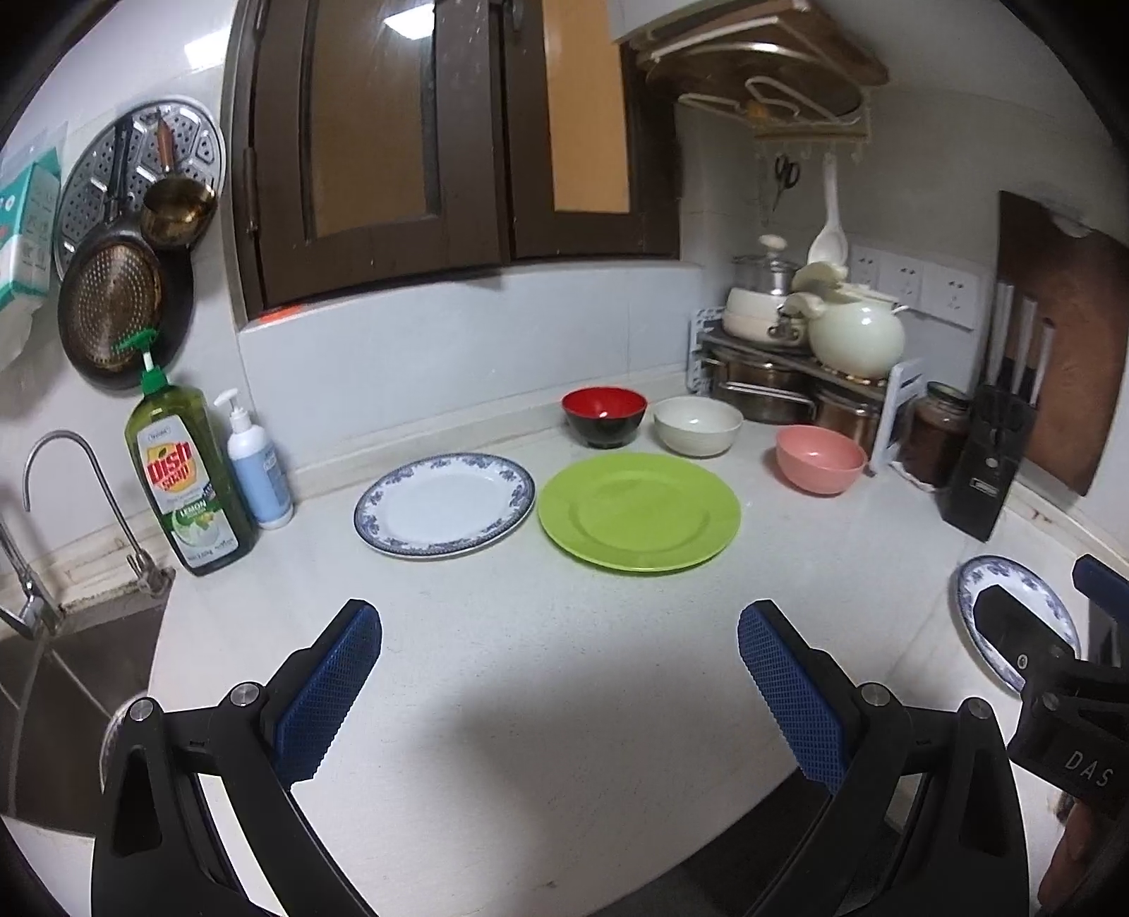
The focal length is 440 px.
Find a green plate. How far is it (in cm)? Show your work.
Position in the image: (629, 511)
Opposite edges: (538, 512), (740, 512)
Size in pixels = 740 − 538 = 202 px
Actual size ≈ 20.4 cm
Distance = focal length × actual size ÷ size in pixels = 440 × 20.4 ÷ 202 = 44.4 cm
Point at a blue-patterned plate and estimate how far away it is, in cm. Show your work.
Position in the image: (452, 504)
Opposite edges: (355, 527), (533, 483)
Size in pixels = √((533 − 355)² + (527 − 483)²) = 183 px
Actual size ≈ 20.1 cm
Distance = focal length × actual size ÷ size in pixels = 440 × 20.1 ÷ 183 = 48.3 cm
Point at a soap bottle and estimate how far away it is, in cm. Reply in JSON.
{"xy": [252, 453], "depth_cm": 39.1}
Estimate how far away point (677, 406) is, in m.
0.595
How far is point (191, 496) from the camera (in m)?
0.328
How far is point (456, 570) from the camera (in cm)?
38.3
